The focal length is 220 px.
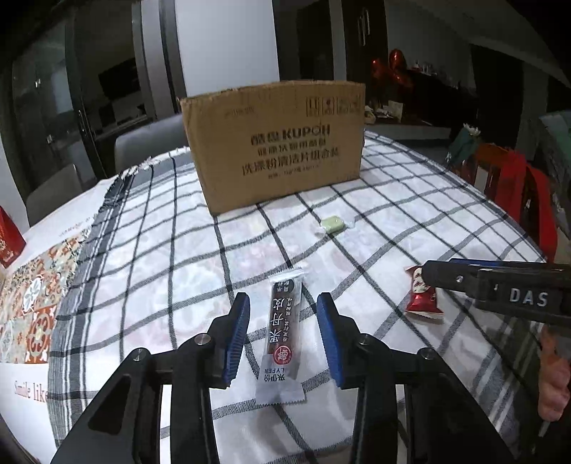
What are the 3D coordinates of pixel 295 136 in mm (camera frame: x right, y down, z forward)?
(15, -128, 244)

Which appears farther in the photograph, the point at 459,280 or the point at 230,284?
the point at 230,284

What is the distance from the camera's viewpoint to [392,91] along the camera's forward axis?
1.987 m

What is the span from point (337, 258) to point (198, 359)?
0.552 feet

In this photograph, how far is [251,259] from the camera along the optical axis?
0.719 ft

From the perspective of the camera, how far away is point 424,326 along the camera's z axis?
14.7 centimetres

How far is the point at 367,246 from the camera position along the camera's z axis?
0.221 m

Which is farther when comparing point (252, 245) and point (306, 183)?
point (306, 183)

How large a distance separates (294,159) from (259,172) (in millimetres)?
48

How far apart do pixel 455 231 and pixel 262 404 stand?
11.46 inches

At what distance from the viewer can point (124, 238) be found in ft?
0.878

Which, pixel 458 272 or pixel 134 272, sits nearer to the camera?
pixel 458 272

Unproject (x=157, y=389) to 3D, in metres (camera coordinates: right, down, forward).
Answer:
(-0.049, 0.057, 0.061)

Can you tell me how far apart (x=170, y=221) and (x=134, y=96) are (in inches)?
141.91

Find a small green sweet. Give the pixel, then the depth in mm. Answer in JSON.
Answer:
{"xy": [334, 226], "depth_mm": 235}

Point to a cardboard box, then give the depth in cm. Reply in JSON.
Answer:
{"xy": [275, 150], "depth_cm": 24.7}

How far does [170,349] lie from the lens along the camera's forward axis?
5.90 inches

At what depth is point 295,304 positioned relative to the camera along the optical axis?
0.165 metres

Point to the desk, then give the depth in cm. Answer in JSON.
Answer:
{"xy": [410, 200], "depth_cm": 27.9}

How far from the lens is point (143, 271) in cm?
21.7

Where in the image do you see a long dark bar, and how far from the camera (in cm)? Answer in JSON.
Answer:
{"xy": [284, 330], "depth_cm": 14.6}
